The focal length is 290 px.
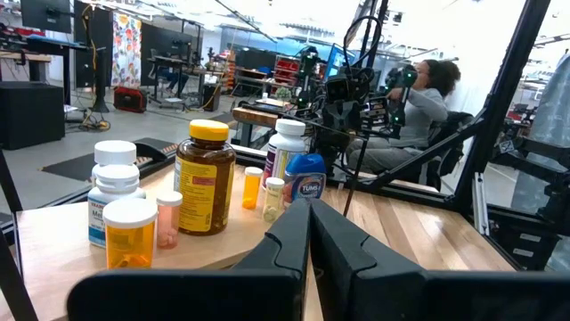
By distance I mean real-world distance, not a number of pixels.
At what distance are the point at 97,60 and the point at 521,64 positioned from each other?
4.663 m

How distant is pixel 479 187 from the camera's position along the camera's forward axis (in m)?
0.684

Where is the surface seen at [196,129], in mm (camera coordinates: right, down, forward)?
(-107, -39, 341)

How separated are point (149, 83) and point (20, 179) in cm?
354.6

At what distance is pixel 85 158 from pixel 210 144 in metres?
2.973

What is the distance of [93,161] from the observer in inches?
105.03

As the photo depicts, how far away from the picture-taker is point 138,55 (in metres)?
5.090

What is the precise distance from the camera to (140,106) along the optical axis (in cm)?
475.5

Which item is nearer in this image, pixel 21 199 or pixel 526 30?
pixel 526 30

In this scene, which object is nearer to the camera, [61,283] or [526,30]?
[61,283]

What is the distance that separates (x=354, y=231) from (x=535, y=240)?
0.892 m

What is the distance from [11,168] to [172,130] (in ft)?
6.466

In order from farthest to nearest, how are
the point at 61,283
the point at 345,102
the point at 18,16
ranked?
1. the point at 18,16
2. the point at 345,102
3. the point at 61,283

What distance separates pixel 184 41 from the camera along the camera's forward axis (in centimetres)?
503.1

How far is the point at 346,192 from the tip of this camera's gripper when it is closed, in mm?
638

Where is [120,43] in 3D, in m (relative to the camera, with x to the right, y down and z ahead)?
(-2.758, -1.984, 4.736)

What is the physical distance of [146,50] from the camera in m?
5.115

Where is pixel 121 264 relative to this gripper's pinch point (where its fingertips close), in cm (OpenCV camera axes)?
(-16.7, 7.7, 16.1)

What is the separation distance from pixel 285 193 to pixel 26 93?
128.51 inches

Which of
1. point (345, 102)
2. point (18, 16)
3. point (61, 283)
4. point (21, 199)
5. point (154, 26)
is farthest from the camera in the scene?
point (154, 26)

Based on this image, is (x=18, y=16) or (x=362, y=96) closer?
(x=362, y=96)

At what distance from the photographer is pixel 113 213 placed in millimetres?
262

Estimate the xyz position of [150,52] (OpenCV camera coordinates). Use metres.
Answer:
(-2.422, -1.972, 5.098)

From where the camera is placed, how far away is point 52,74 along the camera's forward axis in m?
3.601

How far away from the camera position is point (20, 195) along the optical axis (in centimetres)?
193.9

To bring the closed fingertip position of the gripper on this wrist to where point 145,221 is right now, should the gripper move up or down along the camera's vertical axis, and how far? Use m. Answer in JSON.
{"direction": "down", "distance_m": 0.035}

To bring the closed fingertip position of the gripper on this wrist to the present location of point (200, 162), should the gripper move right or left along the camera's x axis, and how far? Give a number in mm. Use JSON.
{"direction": "left", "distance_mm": 110}
